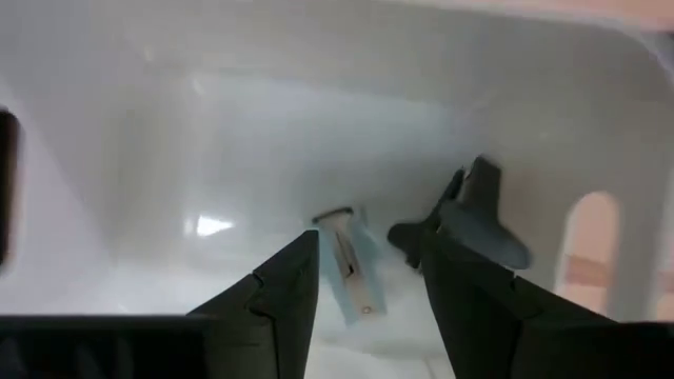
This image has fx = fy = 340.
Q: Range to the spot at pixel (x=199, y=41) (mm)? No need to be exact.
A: 160 mm
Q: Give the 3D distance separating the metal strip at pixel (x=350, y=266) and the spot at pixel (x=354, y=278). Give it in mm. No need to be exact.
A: 6 mm
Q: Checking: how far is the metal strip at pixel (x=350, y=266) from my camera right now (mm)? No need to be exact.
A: 171 mm
